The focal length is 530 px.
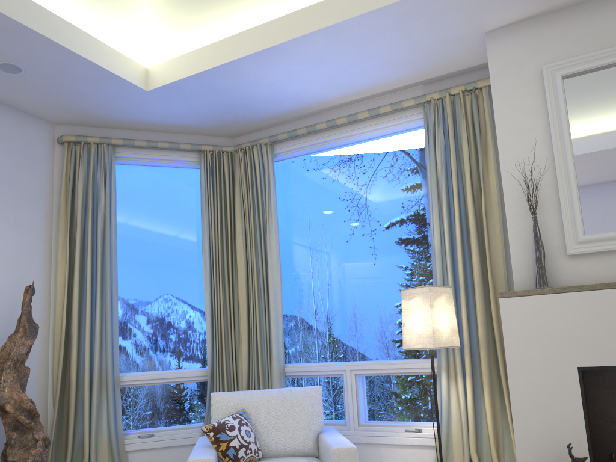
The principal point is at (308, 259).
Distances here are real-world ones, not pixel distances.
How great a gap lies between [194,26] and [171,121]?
2.44ft

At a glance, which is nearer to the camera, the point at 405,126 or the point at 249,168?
the point at 405,126

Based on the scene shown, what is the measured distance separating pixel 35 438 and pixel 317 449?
1.54m

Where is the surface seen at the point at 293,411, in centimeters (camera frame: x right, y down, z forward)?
(-8, 84, 294)

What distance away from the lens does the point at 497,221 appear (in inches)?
116

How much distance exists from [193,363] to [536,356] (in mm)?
2251

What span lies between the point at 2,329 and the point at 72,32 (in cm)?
171

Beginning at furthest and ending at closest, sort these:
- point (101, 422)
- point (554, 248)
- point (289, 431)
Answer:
1. point (101, 422)
2. point (289, 431)
3. point (554, 248)

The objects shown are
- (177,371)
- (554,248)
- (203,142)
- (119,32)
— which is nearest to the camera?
(554,248)

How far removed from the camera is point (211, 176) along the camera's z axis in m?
3.83

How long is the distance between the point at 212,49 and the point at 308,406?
2.08 m

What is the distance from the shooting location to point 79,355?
3.37 metres

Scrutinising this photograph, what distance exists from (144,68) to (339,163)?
137 cm

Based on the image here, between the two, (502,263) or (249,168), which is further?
(249,168)

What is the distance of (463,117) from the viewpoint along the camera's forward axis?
3.10m

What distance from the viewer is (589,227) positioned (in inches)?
96.0

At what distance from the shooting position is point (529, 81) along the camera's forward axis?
2650mm

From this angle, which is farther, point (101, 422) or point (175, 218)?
point (175, 218)

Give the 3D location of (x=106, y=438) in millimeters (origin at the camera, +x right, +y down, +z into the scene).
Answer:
(-1259, 1118, 3323)

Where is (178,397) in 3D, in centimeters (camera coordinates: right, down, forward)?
(-86, 92, 356)

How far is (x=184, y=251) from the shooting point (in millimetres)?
3800

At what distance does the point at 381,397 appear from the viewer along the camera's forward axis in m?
3.23

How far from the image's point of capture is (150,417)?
348cm
